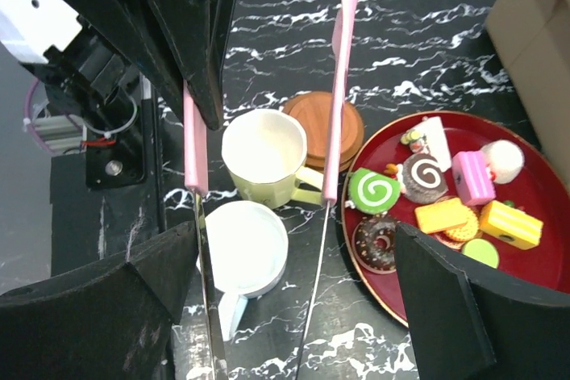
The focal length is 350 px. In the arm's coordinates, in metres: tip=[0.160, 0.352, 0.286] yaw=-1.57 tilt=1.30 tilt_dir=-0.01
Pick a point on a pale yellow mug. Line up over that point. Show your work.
Pale yellow mug: at (264, 135)
Going straight down, the gripper lands at: (287, 305)
Gap right in the image ≈ -0.027 m
Gap up in the image ≈ 0.151 m
Image right, in the arm's axes = (cos(yaw), sin(yaw)) = (cos(-1.57), sin(-1.57)) = (0.001, -1.000)
Image up, in the arm's axes = (-sin(yaw), cos(yaw)) = (1.000, 0.001)
Move = gap right * image right + gap up * image up = -0.027 * (0.001, -1.000) + 0.151 * (1.000, 0.001) = (0.151, 0.027) m
Goal = tip + move = (0.160, 0.352) + (0.151, 0.027) = (0.311, 0.379) m
Length of the move = sqrt(0.151^2 + 0.027^2) = 0.153 m
Lined up to begin with (within 0.02 m)? 0.153 >= 0.02, so no
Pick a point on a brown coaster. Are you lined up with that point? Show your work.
Brown coaster: at (307, 107)
Going straight down, the gripper lands at: (287, 305)
Gap right in the image ≈ 0.020 m
Gap up in the image ≈ 0.234 m
Image right, in the arm's axes = (cos(yaw), sin(yaw)) = (cos(-1.57), sin(-1.57)) = (0.001, -1.000)
Image up, in the arm's axes = (-sin(yaw), cos(yaw)) = (1.000, 0.001)
Move = gap right * image right + gap up * image up = 0.020 * (0.001, -1.000) + 0.234 * (1.000, 0.001) = (0.234, -0.020) m
Goal = tip + move = (0.160, 0.352) + (0.234, -0.020) = (0.394, 0.332) m
Length of the move = sqrt(0.234^2 + (-0.020)^2) = 0.235 m
Lined up (within 0.02 m)? 0.235 >= 0.02, so no
